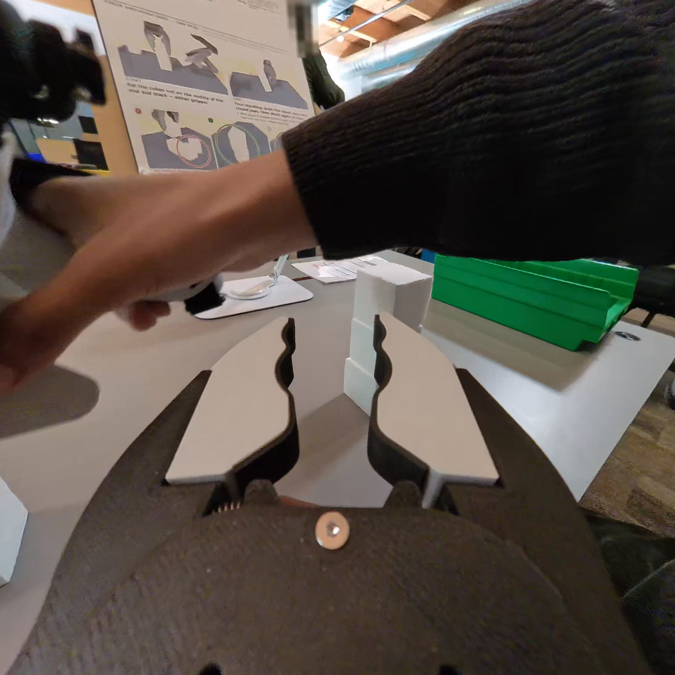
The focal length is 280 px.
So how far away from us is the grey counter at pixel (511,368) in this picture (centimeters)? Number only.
39.1
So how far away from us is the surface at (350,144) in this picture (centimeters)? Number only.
12.0
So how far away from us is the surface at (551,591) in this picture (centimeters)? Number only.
4.3
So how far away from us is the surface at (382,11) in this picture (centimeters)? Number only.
427.4
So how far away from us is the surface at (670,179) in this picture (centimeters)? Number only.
11.2
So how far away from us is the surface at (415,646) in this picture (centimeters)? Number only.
3.8
